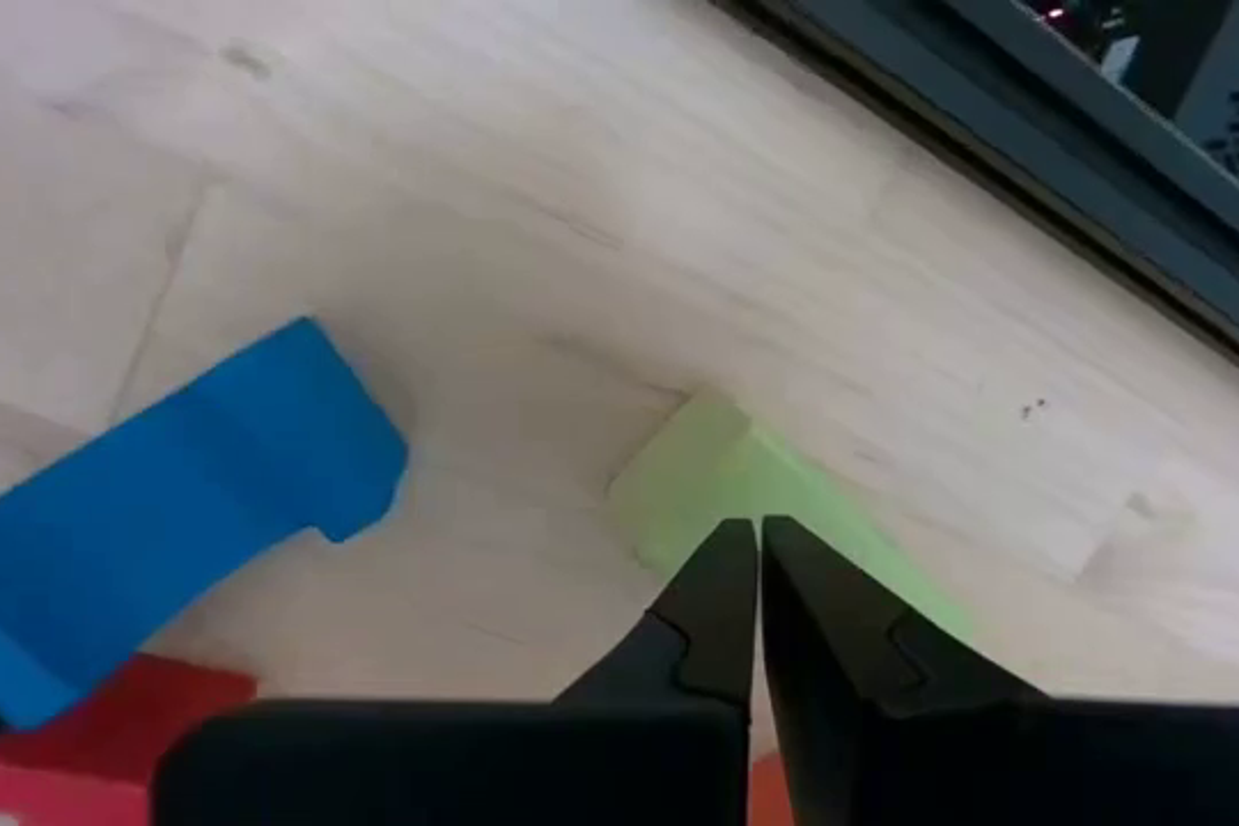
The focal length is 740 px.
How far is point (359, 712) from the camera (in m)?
0.035
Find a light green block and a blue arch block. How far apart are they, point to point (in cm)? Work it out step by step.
Light green block: at (705, 473), depth ≈ 14.5 cm
Blue arch block: at (164, 517), depth ≈ 11.3 cm
Difference in the image plane ≈ 8.4 cm
Depth difference = 14.5 - 11.3 = 3.2 cm
Straight-line distance = √(difference in the image plane² + depth difference²) = √(8.4² + 3.2²) = 9.0 cm
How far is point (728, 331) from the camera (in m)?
0.138
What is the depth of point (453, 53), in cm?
11.5
